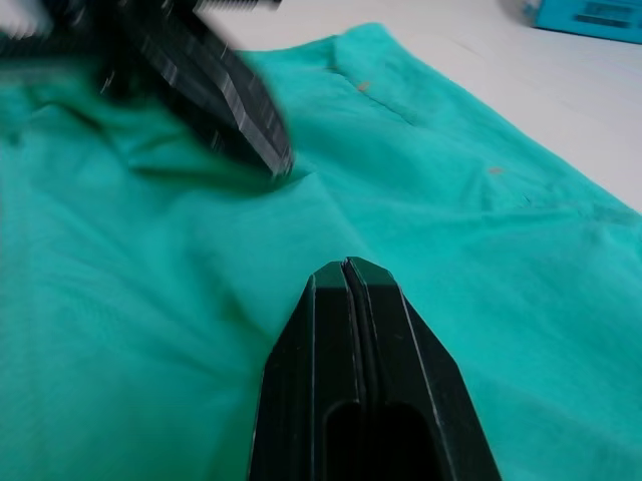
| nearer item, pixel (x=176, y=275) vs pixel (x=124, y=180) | Pixel (x=176, y=275) |
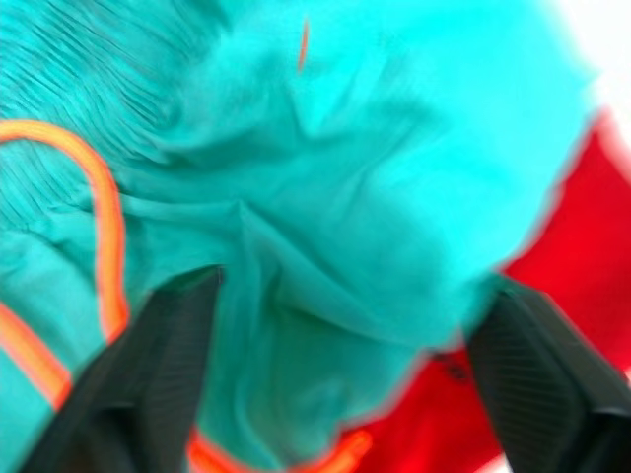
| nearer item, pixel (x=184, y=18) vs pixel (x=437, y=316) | Pixel (x=437, y=316) |
